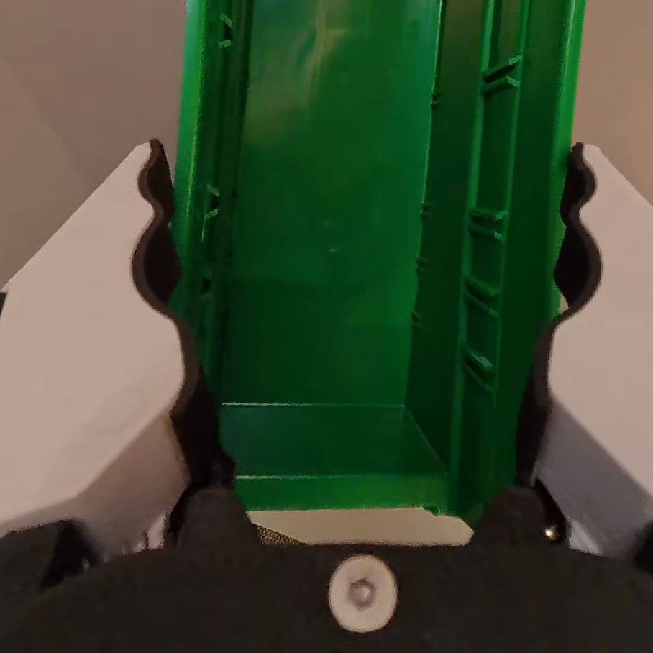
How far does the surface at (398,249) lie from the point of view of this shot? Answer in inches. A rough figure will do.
Approximately 9 in.

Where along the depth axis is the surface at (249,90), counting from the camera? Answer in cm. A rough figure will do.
Somewhere near 23 cm.

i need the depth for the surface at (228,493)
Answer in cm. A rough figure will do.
I'd say 7 cm.

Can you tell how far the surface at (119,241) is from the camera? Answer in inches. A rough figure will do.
Around 4 in.

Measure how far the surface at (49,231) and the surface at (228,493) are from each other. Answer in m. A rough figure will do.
Estimated: 0.28 m.

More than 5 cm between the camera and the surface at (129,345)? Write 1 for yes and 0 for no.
1

